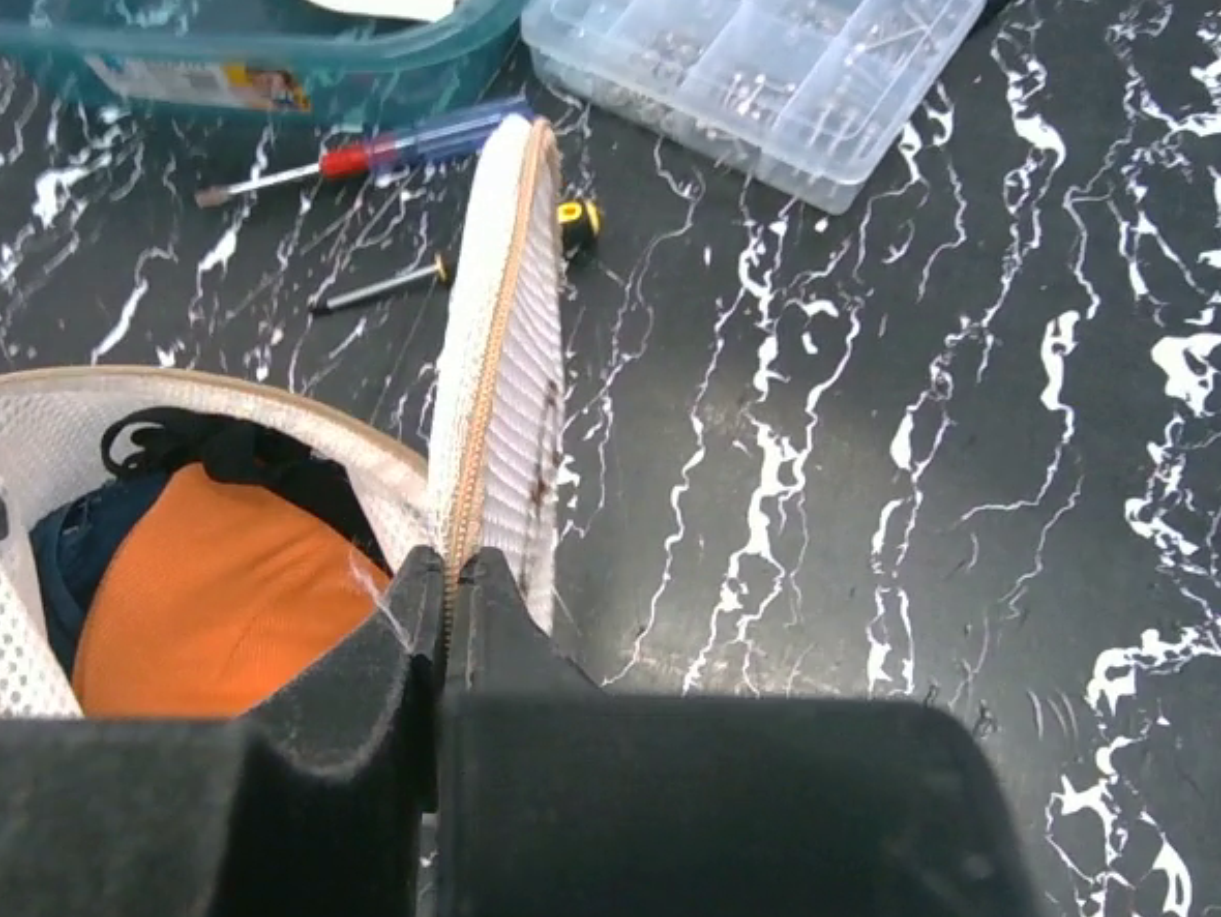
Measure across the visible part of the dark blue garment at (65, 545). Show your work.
Actual size ≈ 2.5 cm
Endpoints: (32, 528), (107, 567)
Size in pixels = √((107 − 32)² + (567 − 528)²) = 85 px
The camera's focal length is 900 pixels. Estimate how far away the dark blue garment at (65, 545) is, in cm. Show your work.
Depth = focal length × actual size / size in pixels = 900 × 2.5 / 85 = 26.5 cm
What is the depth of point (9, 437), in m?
0.254
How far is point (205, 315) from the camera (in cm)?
48.9
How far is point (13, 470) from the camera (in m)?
0.258
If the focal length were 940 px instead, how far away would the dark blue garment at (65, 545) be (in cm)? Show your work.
Depth = focal length × actual size / size in pixels = 940 × 2.5 / 85 = 27.6 cm
